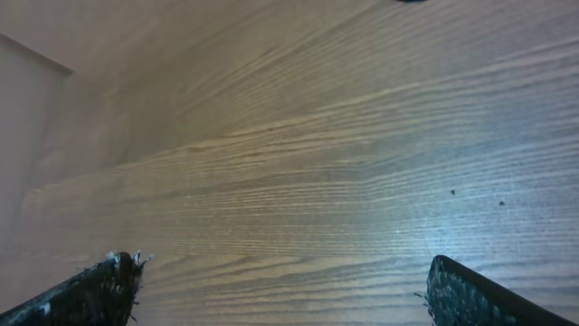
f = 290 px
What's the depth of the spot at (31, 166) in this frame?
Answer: ~848 mm
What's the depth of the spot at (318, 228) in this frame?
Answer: ~293 mm
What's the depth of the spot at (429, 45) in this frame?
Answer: ~288 mm
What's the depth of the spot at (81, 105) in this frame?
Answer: ~778 mm
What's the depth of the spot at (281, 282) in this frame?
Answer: ~297 mm
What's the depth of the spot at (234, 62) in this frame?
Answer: ~456 mm
